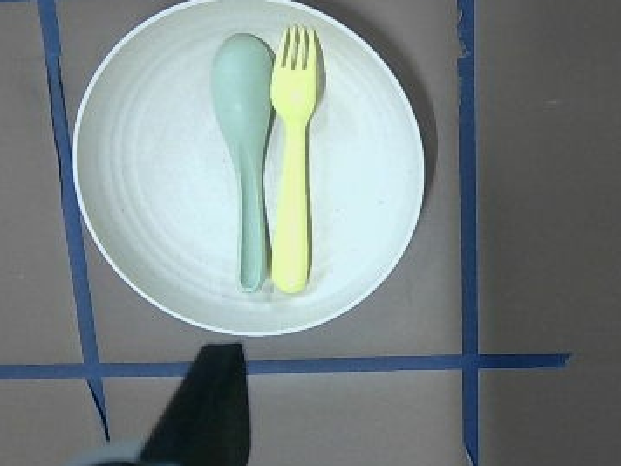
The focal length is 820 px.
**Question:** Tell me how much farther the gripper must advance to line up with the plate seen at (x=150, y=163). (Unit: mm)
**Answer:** About 320 millimetres

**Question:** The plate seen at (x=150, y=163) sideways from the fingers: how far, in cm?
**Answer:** Left 18.4 centimetres

